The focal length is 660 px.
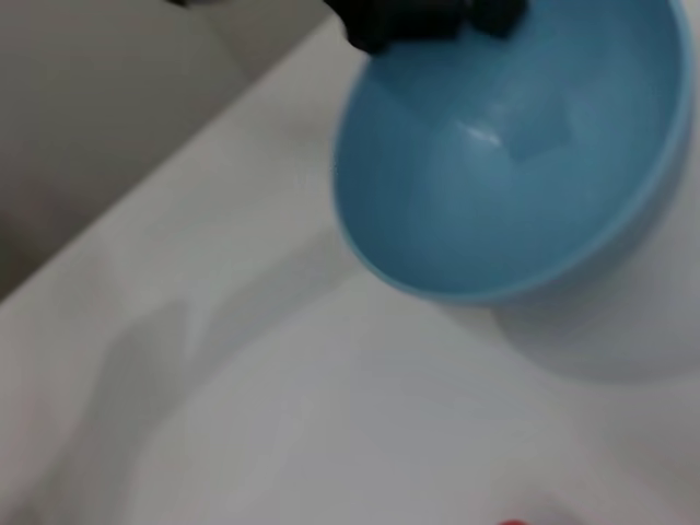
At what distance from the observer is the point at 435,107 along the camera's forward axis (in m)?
0.411

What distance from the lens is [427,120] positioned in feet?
1.354

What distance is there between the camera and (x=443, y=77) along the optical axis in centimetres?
40.5

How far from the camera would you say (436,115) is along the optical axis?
0.412 m

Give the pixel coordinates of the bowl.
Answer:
[514,152]

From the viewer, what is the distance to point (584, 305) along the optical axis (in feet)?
1.324

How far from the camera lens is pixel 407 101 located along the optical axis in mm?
410
